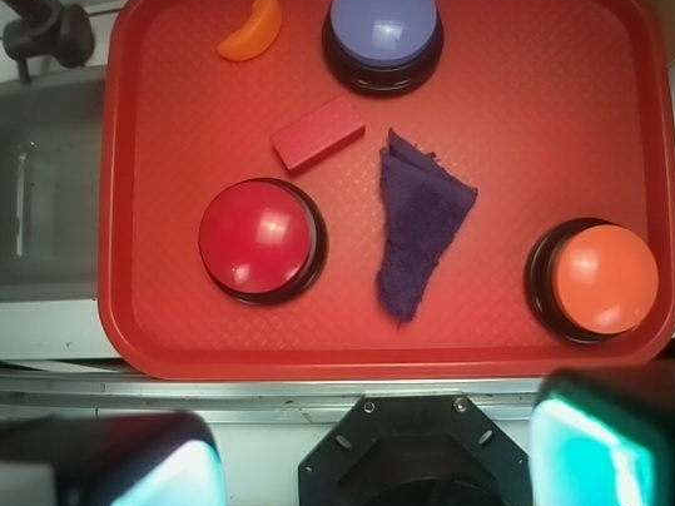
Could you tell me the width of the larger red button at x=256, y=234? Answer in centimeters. 7.3 centimeters
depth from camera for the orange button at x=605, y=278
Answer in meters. 0.255 meters
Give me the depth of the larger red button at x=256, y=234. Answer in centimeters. 25.2 centimeters
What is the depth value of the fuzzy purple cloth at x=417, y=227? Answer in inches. 10.9 inches
